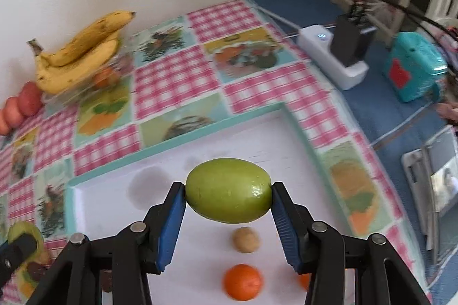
**Would a gripper nudging the white tray @ (107, 201) straight to the image's closest side edge push it right or left?**
left

**Hooking the white tray @ (107, 201) and towing it rightward across the picture would take it which way, toward the centre or away from the centre?**
toward the centre

